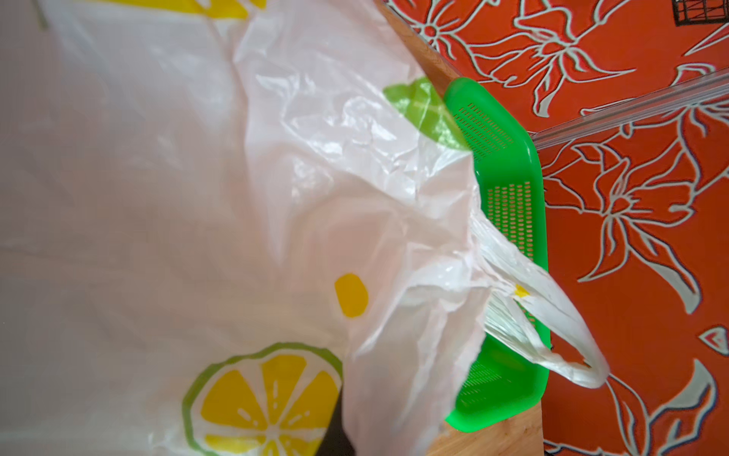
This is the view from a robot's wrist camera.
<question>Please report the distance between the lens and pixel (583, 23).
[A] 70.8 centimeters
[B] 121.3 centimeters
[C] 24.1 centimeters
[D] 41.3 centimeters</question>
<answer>[D]</answer>
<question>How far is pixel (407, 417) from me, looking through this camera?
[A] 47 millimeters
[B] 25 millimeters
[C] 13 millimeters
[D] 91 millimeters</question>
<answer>[D]</answer>
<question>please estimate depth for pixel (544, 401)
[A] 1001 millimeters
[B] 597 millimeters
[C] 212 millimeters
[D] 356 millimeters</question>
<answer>[B]</answer>
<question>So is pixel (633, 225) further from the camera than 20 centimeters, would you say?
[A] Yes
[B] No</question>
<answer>[A]</answer>
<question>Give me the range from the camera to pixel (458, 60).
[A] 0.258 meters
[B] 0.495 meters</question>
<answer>[B]</answer>
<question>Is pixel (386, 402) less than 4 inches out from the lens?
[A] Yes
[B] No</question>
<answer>[A]</answer>
